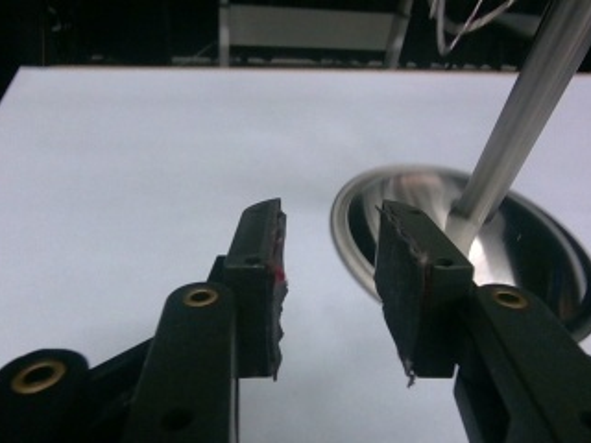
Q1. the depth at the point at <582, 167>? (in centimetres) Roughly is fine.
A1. 31 centimetres from the camera.

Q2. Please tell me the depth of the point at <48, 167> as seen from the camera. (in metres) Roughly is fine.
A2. 0.23 metres.

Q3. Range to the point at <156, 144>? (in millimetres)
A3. Its depth is about 262 millimetres.

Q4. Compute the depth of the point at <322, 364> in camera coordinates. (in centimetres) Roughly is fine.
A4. Approximately 16 centimetres.

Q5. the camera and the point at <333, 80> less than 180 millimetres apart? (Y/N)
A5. N

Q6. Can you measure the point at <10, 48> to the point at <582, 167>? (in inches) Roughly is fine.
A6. The distance is about 56 inches.

